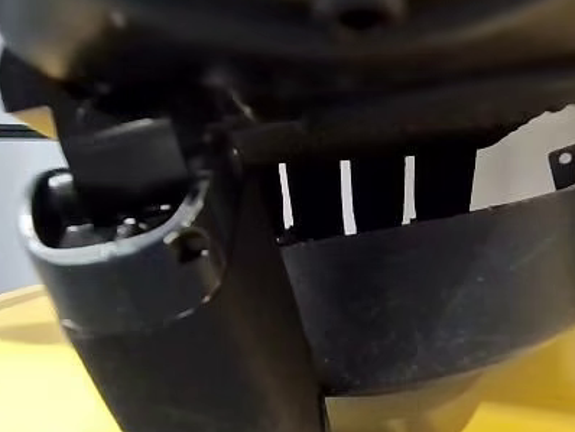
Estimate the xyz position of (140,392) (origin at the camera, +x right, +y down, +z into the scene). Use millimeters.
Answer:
(-21, 26, 62)

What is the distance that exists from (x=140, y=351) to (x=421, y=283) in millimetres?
53

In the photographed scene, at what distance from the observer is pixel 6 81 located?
0.233ft

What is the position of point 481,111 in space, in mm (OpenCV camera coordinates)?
(29, -15, 66)

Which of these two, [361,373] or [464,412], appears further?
[464,412]

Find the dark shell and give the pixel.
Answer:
(441, 305)

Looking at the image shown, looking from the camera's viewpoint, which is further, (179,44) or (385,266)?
(385,266)

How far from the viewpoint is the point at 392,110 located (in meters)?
0.064

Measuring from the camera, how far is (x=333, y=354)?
8.5 cm

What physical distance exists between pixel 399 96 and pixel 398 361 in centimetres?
5.2

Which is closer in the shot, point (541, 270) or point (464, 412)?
point (541, 270)

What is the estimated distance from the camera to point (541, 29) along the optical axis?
5.5cm

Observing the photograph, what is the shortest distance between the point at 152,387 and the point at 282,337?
2.0cm

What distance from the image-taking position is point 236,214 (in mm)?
63

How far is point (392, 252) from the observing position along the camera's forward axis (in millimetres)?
86

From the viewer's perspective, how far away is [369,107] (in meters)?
0.063

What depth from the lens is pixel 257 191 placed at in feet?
0.218

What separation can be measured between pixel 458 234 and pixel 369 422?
0.076 metres
